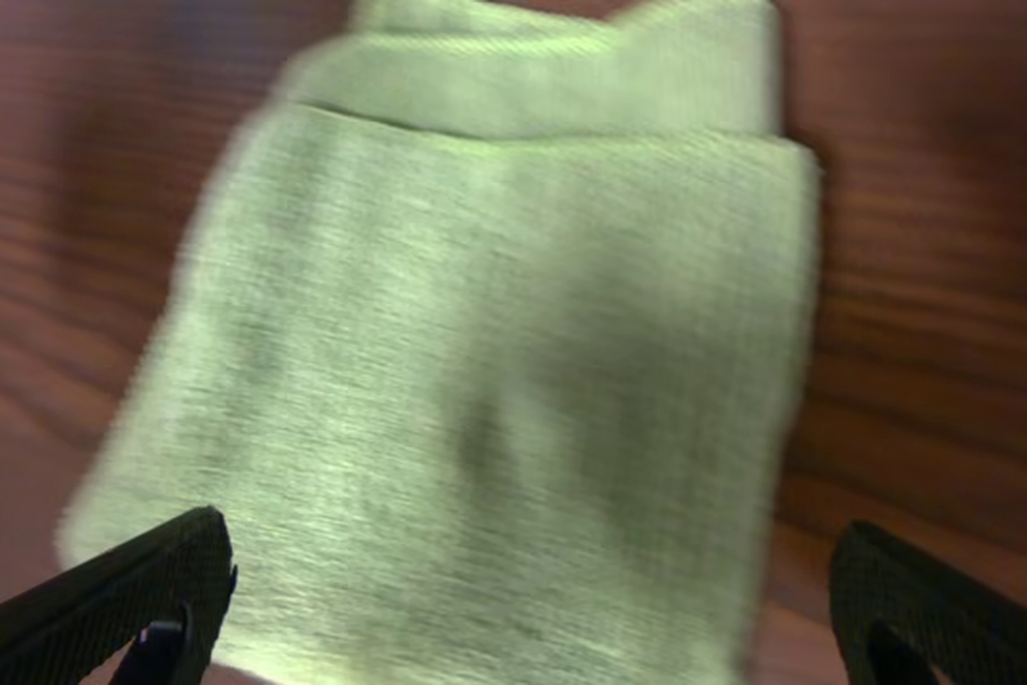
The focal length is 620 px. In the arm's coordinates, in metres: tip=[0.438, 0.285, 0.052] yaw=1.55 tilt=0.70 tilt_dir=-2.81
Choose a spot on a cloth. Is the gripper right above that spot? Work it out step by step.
Cloth: pixel (465, 391)
Going straight down, the gripper lands at: (592, 534)
Error right in the image: about -0.033 m
Error up in the image: about 0.036 m
Image right, in the arm's axes = (cos(yaw), sin(yaw)) = (cos(1.55), sin(1.55)) = (0.021, 1.000)
Image up, in the arm's axes = (-sin(yaw), cos(yaw)) = (-1.000, 0.021)
Move = error right * image right + error up * image up = -0.033 * (0.021, 1.000) + 0.036 * (-1.000, 0.021) = (-0.037, -0.032) m
New position = tip + move = (0.438, 0.285) + (-0.037, -0.032) = (0.401, 0.253) m
Length of the move = sqrt((-0.037)^2 + (-0.032)^2) = 0.049 m
Lined up (within 0.02 m)? 0.049 >= 0.02, so no
